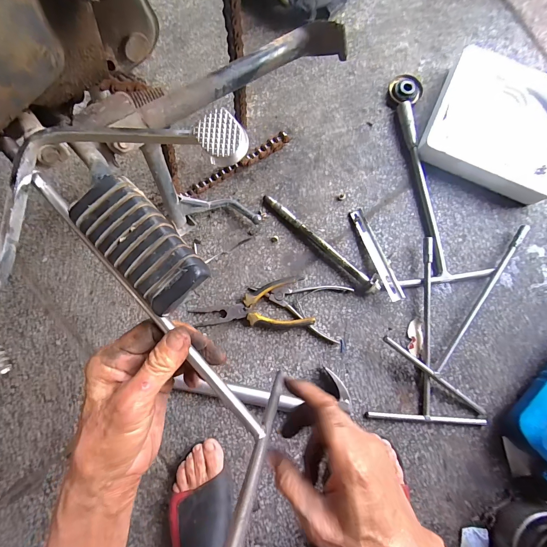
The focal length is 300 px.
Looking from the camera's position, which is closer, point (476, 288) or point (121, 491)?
point (121, 491)

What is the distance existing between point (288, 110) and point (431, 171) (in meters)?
0.28

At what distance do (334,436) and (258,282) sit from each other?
30.8 centimetres

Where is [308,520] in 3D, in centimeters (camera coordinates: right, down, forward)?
(2.3, 16.8, 20.4)

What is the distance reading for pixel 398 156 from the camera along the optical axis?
0.55 m

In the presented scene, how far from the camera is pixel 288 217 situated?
50.4 cm

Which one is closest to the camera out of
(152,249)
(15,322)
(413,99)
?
(152,249)

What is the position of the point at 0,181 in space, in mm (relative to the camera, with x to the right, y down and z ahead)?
(-466, -158, 488)

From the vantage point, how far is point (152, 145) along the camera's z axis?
34.6 centimetres

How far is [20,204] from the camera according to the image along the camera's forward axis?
20.0cm

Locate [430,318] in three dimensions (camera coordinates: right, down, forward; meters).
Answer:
(0.257, 0.074, 0.504)

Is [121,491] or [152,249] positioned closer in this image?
[152,249]

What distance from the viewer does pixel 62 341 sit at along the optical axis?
18.11 inches

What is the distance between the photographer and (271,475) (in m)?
0.46

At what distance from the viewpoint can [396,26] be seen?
0.60 m

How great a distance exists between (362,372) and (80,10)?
514 millimetres

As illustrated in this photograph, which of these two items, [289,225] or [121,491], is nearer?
[121,491]

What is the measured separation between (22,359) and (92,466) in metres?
0.39

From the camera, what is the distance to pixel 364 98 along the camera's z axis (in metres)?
0.57

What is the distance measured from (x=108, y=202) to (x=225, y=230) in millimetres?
323

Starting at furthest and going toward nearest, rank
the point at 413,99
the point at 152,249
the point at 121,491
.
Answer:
the point at 413,99 > the point at 121,491 > the point at 152,249

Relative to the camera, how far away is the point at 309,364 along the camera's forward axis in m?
0.48

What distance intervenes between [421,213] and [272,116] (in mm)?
318
